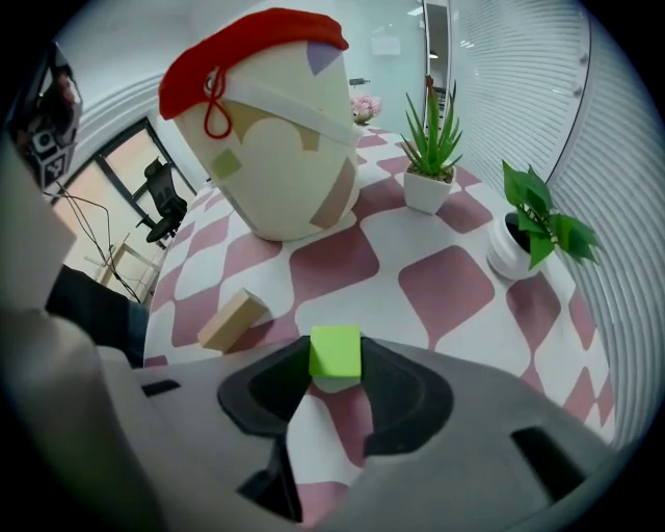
Could you check if the green block is closer to the camera than 160 mm?
Answer: yes
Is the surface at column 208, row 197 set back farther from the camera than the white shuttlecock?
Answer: no white shuttlecock in this image
